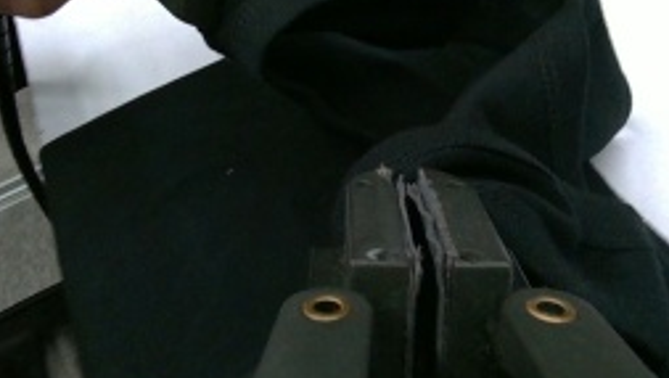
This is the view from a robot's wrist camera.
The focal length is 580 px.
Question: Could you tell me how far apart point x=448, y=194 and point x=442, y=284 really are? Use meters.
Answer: 0.02 m

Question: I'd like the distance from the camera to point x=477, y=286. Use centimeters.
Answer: 8 cm

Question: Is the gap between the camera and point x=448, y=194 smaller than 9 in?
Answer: yes

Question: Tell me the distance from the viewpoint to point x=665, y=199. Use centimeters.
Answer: 22 cm

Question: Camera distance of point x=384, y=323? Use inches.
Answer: 3 in

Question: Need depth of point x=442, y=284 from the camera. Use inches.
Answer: 3 in

